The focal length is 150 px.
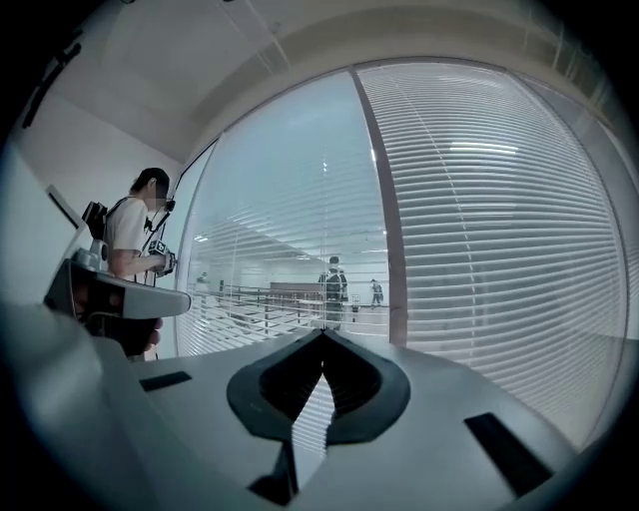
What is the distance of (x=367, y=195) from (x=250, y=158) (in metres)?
0.61

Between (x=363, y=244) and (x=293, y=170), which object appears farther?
(x=293, y=170)

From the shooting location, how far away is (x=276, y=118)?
0.61m

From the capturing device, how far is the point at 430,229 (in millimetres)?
274

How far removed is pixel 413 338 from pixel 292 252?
0.35 meters

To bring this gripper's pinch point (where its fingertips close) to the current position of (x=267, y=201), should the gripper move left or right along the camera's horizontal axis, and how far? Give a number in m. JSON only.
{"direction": "left", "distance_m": 0.182}

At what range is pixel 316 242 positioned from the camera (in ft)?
1.28

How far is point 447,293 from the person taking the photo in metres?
0.24

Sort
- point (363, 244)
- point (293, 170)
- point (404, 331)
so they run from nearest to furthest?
point (404, 331) → point (363, 244) → point (293, 170)

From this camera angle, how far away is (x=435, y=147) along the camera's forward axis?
0.29 metres

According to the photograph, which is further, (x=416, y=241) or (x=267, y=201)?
(x=267, y=201)

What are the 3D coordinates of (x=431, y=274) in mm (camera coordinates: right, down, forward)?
(220, 42, 257)

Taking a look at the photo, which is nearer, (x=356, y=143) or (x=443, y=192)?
(x=443, y=192)

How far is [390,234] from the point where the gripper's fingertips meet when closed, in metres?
0.26

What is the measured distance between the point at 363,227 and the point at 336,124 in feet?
1.36

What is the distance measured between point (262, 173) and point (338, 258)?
48.5 centimetres

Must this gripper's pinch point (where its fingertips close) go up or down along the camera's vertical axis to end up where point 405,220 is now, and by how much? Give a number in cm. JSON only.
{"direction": "up", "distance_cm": 12.5}

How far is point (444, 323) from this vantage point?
22.7cm

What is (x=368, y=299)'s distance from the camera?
0.31m

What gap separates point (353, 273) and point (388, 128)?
0.45 meters

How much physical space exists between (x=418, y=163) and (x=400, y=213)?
0.515 ft

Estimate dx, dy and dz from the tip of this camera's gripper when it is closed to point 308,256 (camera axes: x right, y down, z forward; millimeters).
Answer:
(-25, -44, 284)

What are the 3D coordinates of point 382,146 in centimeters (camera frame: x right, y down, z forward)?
(17.4, -29.9, 34.9)

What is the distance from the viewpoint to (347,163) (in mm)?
396

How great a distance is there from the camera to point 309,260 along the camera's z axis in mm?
387

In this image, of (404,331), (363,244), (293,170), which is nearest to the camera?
(404,331)

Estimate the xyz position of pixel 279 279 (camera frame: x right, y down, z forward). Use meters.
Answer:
(-0.117, 0.075, 0.415)
